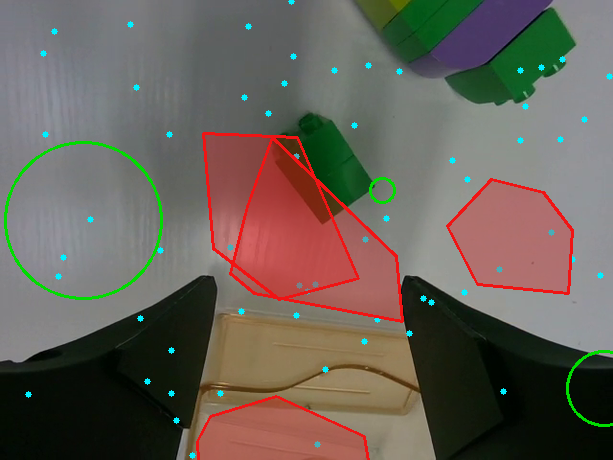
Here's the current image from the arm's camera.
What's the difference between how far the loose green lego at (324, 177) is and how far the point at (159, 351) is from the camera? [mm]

76 mm

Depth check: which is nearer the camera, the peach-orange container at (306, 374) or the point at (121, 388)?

the point at (121, 388)

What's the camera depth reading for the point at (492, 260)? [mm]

242 mm

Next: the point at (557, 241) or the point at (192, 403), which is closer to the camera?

the point at (192, 403)

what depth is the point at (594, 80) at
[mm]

209 mm

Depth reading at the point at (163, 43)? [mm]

171 mm

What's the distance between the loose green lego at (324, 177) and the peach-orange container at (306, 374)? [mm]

143 mm

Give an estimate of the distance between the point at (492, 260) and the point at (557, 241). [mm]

46 mm

